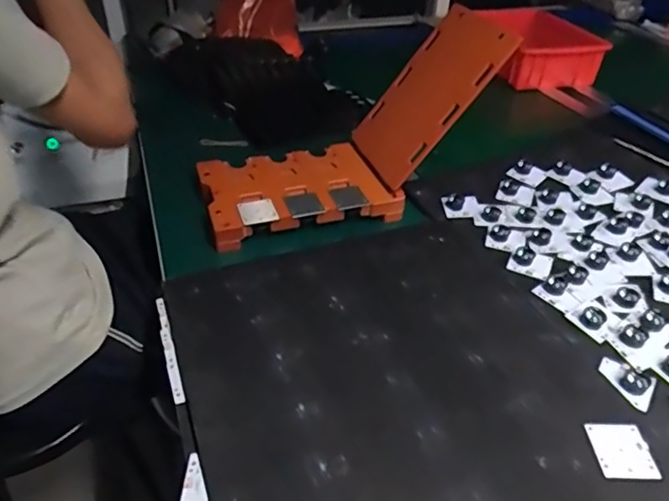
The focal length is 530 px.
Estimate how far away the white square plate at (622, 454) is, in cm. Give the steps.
Endpoints: (583, 425), (661, 478)
Physical size ≈ 7.8 cm
Apparent size = sqrt((661 - 583)^2 + (478 - 425)^2) = 94 px
Depth = focal length * physical size / apparent size = 530 * 7.8 / 94 = 44.0 cm
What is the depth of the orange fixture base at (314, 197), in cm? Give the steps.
Endpoints: (210, 224), (401, 188)
Physical size ≈ 26.3 cm
Apparent size = sqrt((401 - 210)^2 + (224 - 188)^2) = 194 px
Depth = focal length * physical size / apparent size = 530 * 26.3 / 194 = 71.9 cm
